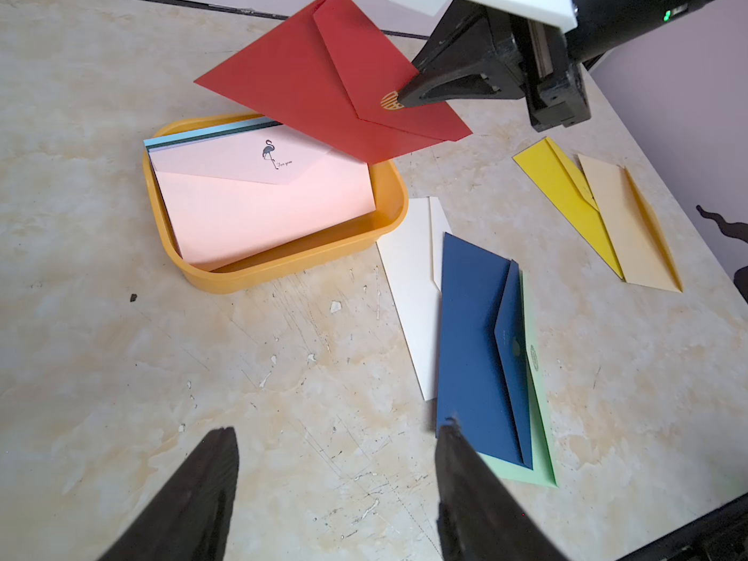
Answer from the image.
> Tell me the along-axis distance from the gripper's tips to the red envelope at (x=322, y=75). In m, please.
0.189 m
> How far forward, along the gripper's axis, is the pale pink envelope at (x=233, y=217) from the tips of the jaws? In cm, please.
24.6 cm
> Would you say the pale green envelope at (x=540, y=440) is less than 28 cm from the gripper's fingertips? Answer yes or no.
No
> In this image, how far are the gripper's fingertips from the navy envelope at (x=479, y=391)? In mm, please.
326 mm
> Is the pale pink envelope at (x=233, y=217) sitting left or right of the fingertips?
Left
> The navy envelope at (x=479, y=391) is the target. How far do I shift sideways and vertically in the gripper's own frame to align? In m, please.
Right by 0.155 m; down by 0.203 m
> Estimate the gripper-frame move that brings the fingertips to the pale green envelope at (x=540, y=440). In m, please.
Right by 0.216 m; down by 0.244 m; forward by 0.180 m
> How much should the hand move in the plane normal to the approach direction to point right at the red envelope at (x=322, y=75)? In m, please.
Left by 0.004 m; up by 0.075 m
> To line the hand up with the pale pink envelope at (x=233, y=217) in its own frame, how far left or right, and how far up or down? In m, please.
Left by 0.087 m; down by 0.041 m
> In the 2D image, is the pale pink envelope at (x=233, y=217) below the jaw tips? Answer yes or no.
No
